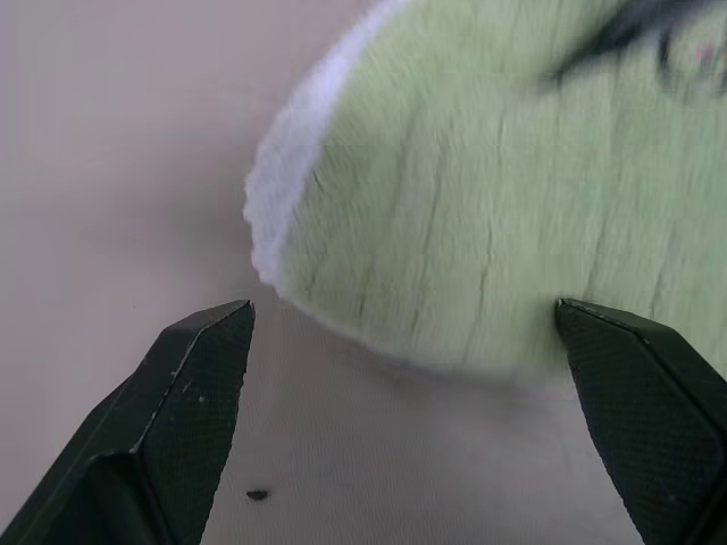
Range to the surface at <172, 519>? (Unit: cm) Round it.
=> approx. 6 centimetres
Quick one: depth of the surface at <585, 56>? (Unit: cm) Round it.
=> approx. 10 centimetres
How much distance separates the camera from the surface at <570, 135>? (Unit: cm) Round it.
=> approx. 10 centimetres
